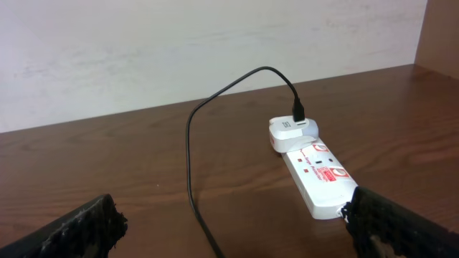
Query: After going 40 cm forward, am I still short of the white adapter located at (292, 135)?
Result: No.
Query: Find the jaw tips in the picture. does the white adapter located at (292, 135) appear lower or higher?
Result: Higher.
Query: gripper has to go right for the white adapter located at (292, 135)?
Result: Yes.
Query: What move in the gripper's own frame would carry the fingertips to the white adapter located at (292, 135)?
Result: Right by 9.1 cm / down by 7.5 cm / forward by 22.5 cm.
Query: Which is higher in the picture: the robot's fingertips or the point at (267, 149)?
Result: The point at (267, 149).
